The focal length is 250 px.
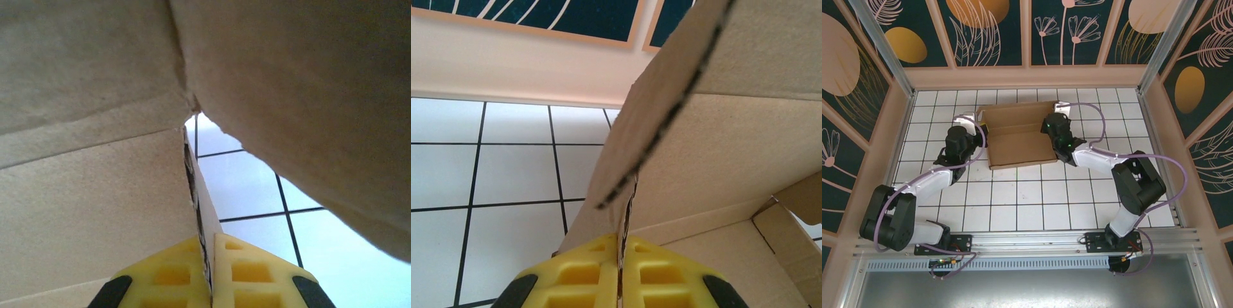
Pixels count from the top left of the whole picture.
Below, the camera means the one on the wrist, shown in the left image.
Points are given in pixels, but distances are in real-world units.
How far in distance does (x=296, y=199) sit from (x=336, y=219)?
43 mm

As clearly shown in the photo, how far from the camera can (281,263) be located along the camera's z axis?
2.72 inches

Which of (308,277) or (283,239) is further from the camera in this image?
(283,239)

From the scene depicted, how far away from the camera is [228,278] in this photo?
2.46 inches

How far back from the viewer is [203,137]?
1.231 feet

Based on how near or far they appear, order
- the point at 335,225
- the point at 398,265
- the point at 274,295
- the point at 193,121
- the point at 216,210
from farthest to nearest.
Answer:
1. the point at 193,121
2. the point at 216,210
3. the point at 335,225
4. the point at 398,265
5. the point at 274,295

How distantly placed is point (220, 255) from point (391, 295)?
0.214 m

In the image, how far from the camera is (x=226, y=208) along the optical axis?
28.9 centimetres

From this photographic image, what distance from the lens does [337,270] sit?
22.4 cm

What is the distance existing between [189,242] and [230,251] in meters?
0.015

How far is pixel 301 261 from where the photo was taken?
23.6cm

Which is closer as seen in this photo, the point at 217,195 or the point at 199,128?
the point at 217,195

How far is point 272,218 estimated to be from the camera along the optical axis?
270mm

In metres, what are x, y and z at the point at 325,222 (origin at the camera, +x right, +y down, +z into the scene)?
(0.121, 0.067, 0.254)

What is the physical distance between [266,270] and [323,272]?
0.641 ft

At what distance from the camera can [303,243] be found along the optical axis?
24.6cm

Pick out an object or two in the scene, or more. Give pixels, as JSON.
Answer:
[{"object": "box", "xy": [90, 192]}]

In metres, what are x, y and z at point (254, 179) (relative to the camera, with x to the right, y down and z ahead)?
(0.060, 0.027, 0.307)
